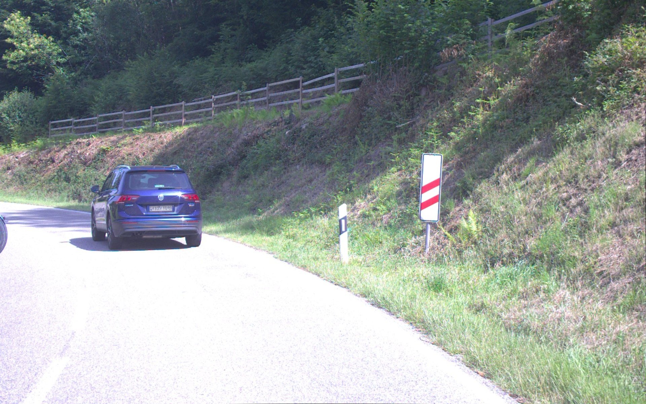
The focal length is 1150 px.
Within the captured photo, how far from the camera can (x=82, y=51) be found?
2748 inches

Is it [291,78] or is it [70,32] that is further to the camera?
[70,32]

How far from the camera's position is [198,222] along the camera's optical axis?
2151cm

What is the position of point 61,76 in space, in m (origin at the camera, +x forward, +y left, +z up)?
(69.94, 15.75, 7.32)

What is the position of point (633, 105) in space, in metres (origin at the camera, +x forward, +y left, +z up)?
(14.38, -3.90, 1.14)

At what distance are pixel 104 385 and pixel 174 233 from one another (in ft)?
43.2

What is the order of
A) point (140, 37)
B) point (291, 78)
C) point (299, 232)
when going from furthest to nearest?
point (140, 37) > point (291, 78) > point (299, 232)

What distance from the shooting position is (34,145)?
59535mm

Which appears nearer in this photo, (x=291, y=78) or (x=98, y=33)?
(x=291, y=78)

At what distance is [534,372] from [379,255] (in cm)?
1034

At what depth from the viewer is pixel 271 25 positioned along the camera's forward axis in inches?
2250

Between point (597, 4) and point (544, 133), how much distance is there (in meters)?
2.86

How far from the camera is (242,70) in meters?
52.0

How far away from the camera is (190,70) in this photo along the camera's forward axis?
5795 centimetres

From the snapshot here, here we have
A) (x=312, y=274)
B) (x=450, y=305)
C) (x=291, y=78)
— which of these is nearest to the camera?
(x=450, y=305)

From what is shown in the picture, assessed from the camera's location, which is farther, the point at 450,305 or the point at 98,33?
the point at 98,33

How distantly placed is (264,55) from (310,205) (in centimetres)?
2524

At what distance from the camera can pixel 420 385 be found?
846 centimetres

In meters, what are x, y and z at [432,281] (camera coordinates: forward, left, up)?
(14.09, -1.37, -1.01)

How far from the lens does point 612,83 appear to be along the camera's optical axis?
621 inches

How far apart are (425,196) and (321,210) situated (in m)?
5.80

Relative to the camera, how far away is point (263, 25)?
56558mm

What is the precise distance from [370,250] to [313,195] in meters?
9.15
